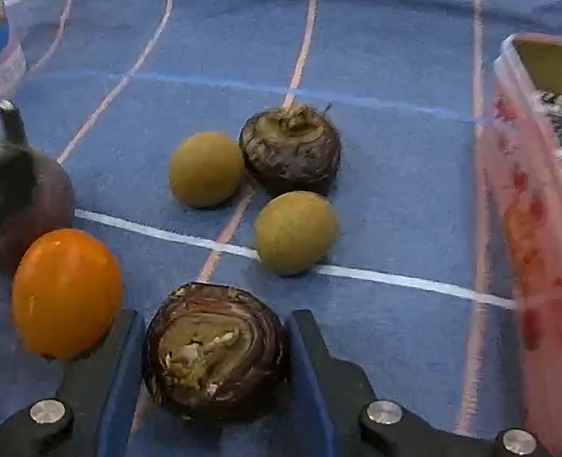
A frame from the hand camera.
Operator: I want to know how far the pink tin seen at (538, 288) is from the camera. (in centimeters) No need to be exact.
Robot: 12cm
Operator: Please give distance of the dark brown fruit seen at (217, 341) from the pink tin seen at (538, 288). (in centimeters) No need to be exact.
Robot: 9cm
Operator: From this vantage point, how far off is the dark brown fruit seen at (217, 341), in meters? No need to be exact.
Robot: 0.11m
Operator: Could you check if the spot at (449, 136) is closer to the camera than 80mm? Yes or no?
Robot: No
